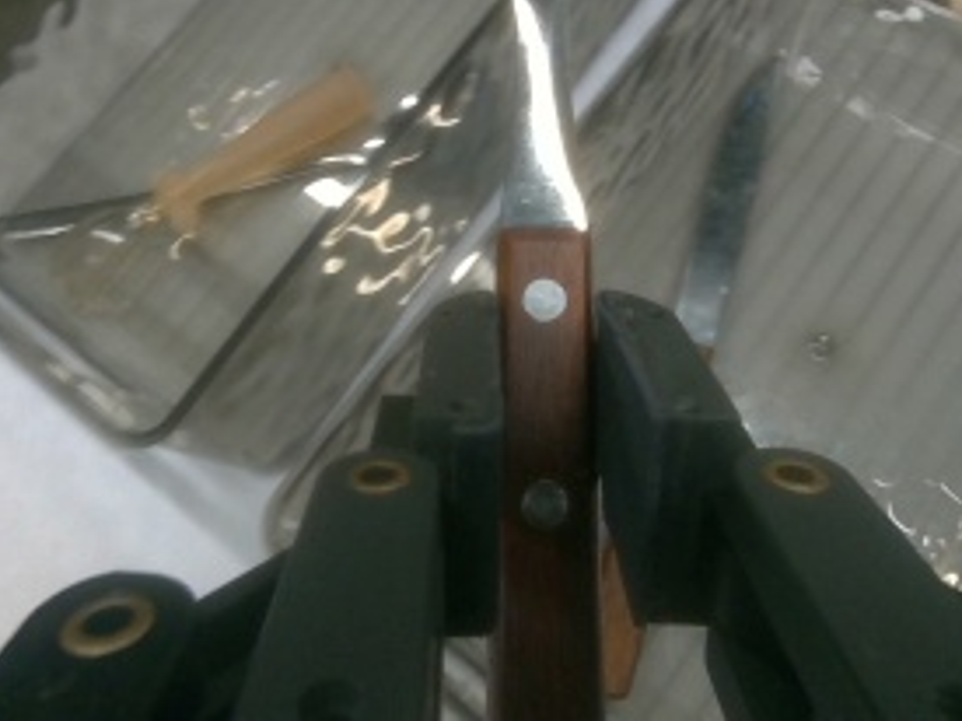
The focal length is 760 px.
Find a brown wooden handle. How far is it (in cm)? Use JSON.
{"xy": [313, 120], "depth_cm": 25.5}
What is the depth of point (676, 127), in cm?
24.8
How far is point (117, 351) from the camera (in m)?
0.256
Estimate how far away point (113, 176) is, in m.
0.279
